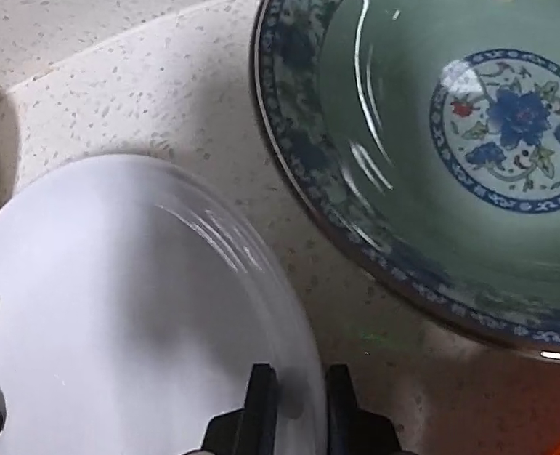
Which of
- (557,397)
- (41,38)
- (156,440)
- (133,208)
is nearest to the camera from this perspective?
(557,397)

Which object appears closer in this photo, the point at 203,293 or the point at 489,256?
the point at 489,256

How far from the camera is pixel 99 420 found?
0.510ft

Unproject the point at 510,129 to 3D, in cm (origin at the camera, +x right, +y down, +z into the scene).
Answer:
(7.4, -3.3, 12.5)

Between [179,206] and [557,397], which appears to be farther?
[179,206]

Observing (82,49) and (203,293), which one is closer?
(203,293)

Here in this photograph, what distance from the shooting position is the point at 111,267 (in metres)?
0.17

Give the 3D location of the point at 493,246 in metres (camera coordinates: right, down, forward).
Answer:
(0.061, 0.004, 0.115)

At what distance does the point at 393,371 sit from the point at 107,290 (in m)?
0.12

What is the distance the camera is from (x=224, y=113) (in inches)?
6.56

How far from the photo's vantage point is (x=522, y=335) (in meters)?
0.07

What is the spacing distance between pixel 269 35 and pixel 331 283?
0.08 m

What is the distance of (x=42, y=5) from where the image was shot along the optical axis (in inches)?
6.73

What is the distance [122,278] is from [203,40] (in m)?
0.11

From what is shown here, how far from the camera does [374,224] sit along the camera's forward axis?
100mm

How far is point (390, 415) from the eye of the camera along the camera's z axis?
0.410 feet

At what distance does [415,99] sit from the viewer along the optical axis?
13.4 cm

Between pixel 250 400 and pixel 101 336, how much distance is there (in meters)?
0.09

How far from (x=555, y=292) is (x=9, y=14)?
9.87 inches

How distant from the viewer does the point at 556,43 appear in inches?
4.79

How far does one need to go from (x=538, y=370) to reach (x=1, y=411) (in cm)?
22.0

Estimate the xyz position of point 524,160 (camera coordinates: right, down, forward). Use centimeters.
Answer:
(7.6, -2.2, 12.2)

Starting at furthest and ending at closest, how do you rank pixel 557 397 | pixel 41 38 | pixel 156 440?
1. pixel 41 38
2. pixel 156 440
3. pixel 557 397
